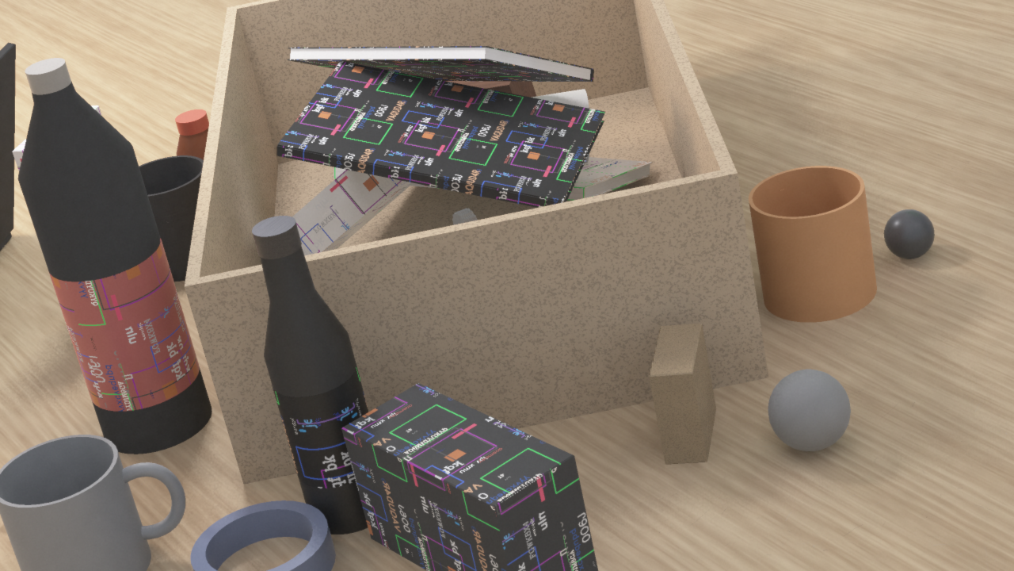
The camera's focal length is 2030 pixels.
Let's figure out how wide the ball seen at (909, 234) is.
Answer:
4 cm
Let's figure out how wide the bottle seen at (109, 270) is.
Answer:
9 cm
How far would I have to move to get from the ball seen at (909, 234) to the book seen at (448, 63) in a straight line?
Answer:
40 cm
